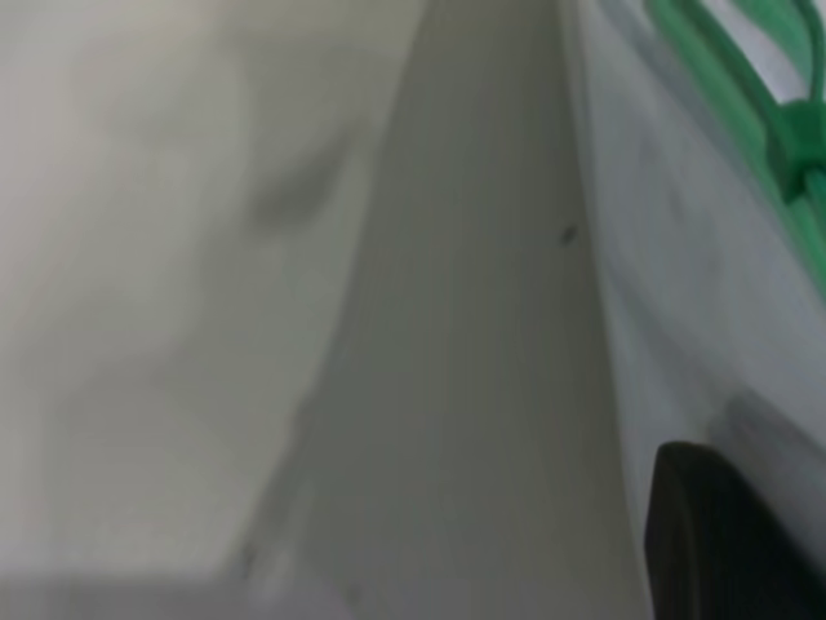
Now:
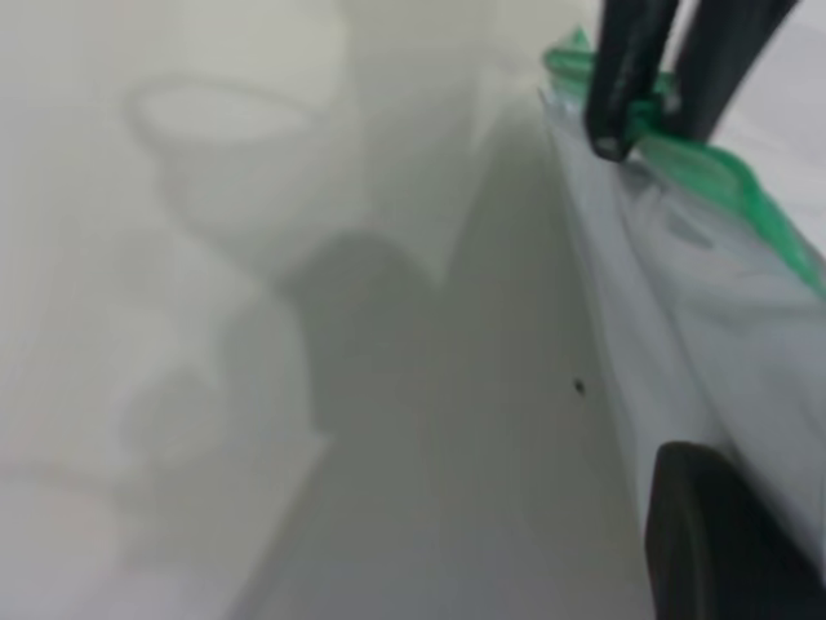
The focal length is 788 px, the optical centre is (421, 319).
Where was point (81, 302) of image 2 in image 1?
out of view
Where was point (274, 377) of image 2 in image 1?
[212, 193]
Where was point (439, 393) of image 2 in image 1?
[406, 230]
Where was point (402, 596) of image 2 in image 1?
[347, 449]
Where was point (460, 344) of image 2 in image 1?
[434, 175]
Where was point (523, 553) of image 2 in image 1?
[485, 412]
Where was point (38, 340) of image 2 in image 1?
out of view
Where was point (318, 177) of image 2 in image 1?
out of view
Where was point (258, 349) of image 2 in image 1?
[194, 157]
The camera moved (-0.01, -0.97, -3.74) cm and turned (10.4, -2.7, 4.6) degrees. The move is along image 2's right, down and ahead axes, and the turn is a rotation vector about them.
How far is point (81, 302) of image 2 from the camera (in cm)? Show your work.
Same point in image 1: out of view, so can't triangulate
Estimated depth ≈ 25.6 cm
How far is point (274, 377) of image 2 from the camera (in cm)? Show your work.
Same point in image 1: (212, 193)
Lens distortion: small
Corrected for the turn = (212, 193) rotated by (-10.4, 2.7, -4.6) degrees = (250, 353)
Shift in x = 250 - 274 = -24 px
Pixels from centre = 250 - 421 = -171 px
Depth = (focal length * move right - pixels from centre * move ahead) / shift = (788 * (-0.01) - (-171) * (-3.74)) / (-24) = (-7.88 - 639.54) / (-24) = -647.42 / (-24) = 27.0 cm
